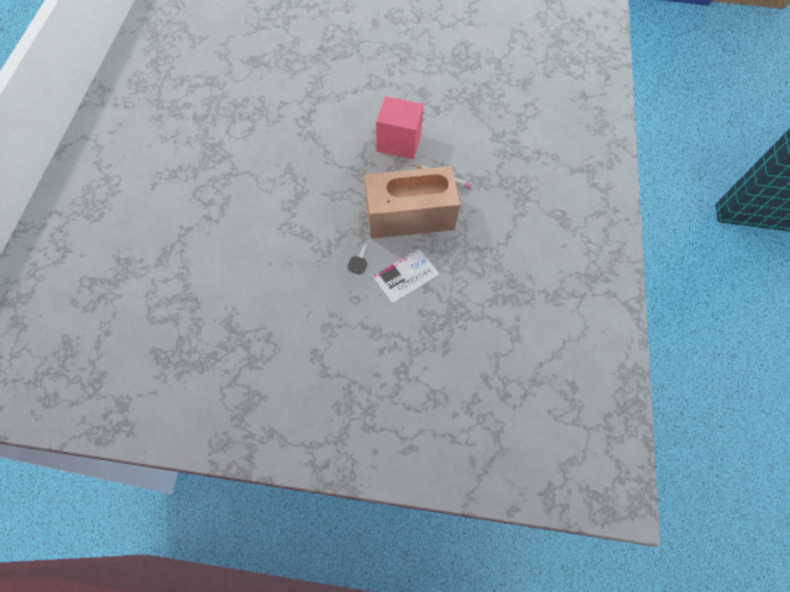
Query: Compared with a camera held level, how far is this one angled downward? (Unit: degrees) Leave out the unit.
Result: 65
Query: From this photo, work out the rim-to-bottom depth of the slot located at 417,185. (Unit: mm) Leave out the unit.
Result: 20
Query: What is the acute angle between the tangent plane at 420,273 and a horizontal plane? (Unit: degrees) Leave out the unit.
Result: 0
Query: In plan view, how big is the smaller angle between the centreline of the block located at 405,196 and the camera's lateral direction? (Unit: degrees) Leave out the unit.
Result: 8
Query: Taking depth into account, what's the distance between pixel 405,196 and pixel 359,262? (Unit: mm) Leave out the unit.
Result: 121
